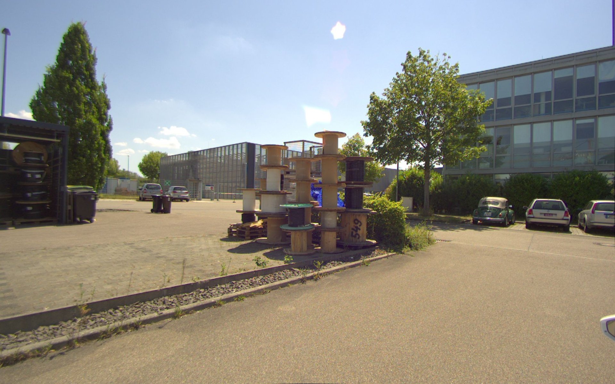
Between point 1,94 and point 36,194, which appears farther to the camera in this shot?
point 1,94

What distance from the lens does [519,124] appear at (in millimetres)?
24151

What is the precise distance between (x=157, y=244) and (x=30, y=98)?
13.7 m

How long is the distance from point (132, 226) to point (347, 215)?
301 inches

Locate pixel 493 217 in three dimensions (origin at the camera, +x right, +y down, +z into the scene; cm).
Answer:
(933, 115, 1606)

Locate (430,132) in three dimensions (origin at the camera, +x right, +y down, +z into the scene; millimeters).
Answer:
(7598, -3706, 19809)

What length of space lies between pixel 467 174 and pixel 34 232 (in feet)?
78.2

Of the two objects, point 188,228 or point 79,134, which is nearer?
point 188,228

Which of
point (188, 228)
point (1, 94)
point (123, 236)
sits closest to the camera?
point (123, 236)

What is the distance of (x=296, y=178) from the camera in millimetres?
7929

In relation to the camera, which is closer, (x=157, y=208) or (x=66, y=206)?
(x=66, y=206)

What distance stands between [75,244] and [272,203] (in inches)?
186

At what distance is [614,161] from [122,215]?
2941cm

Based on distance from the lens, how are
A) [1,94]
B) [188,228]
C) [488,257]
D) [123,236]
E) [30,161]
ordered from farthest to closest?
1. [1,94]
2. [30,161]
3. [188,228]
4. [123,236]
5. [488,257]

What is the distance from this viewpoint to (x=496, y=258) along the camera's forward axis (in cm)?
752

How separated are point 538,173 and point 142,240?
2377cm

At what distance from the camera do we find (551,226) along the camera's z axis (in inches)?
608

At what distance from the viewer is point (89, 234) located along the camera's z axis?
8849 mm

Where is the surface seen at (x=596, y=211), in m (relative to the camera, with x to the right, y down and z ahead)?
(12.74, 0.71, 13.99)

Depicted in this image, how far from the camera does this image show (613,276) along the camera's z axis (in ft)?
19.7

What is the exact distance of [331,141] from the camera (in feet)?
25.1

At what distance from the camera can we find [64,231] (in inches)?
372

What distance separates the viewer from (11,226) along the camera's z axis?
33.9 ft
